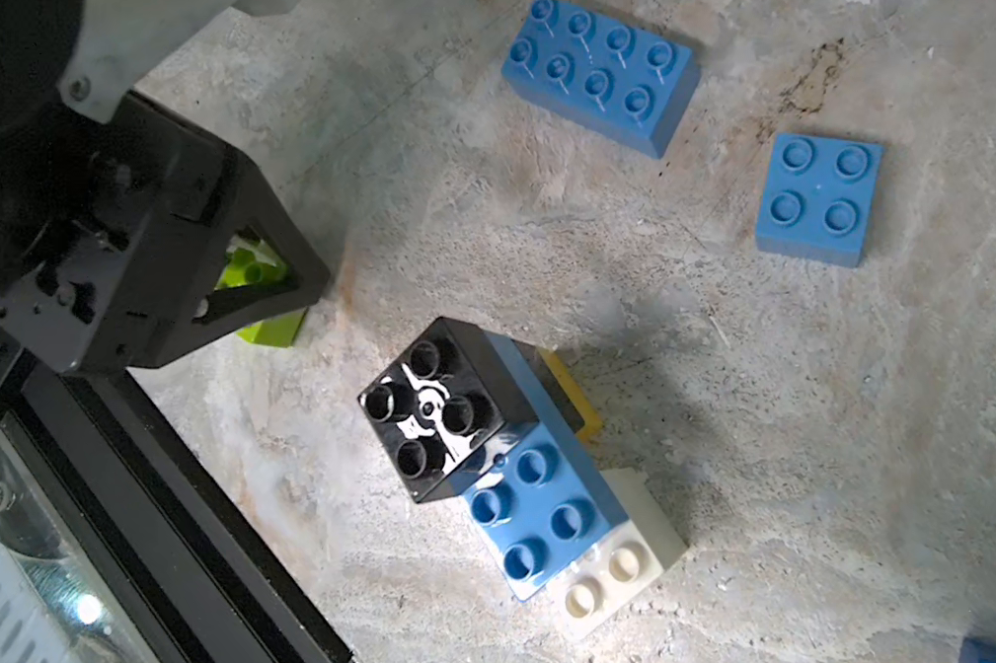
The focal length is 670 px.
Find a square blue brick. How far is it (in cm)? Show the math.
Pixel: (816, 197)
Endpoints: (764, 186), (871, 207)
Apparent size = sqrt((871 - 764)^2 + (207 - 186)^2) = 109 px
Actual size: about 3.1 cm
Depth = focal length * actual size / apparent size = 670 * 3.1 / 109 = 19.1 cm
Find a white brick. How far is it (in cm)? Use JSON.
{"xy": [625, 566], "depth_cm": 19.7}
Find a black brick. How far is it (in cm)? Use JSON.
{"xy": [430, 407], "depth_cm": 17.0}
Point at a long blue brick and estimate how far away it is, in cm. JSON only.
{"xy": [540, 511], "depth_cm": 17.3}
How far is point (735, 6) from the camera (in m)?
0.231
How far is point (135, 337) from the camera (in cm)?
19.1
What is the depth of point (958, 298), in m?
0.203
